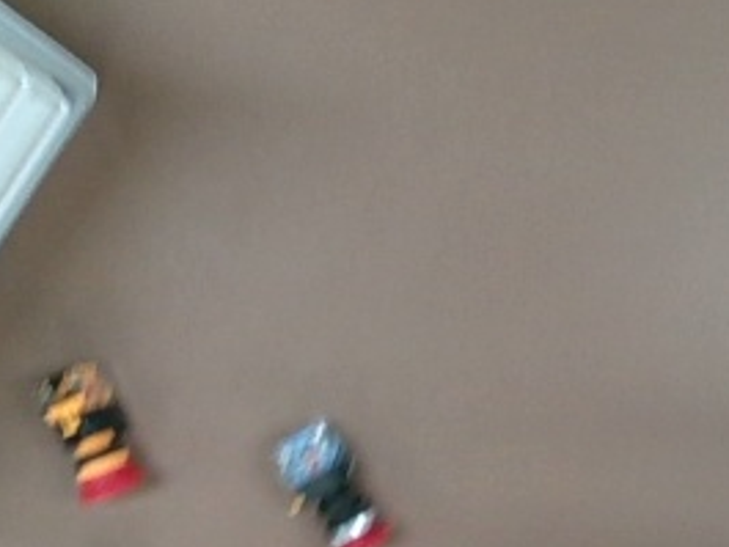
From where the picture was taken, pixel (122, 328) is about 0.624 metres away.
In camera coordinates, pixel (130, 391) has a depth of 0.623 metres.
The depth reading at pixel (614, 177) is 0.622 metres.
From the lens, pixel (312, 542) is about 0.619 metres away.
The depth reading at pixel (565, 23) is 0.624 metres.
